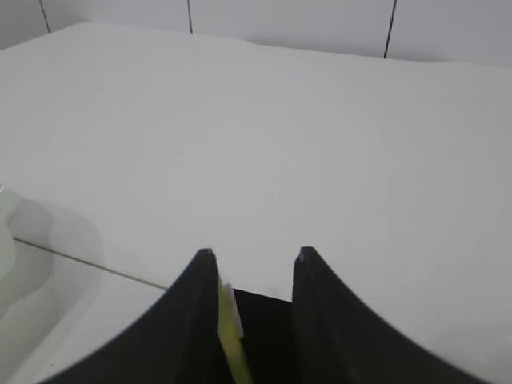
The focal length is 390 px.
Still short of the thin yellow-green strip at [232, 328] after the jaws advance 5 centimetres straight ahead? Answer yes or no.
no
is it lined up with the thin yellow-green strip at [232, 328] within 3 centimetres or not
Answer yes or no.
no
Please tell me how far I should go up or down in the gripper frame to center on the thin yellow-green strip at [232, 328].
5.4 centimetres down
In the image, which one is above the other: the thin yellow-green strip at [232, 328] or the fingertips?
the fingertips
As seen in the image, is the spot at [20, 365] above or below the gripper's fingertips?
below
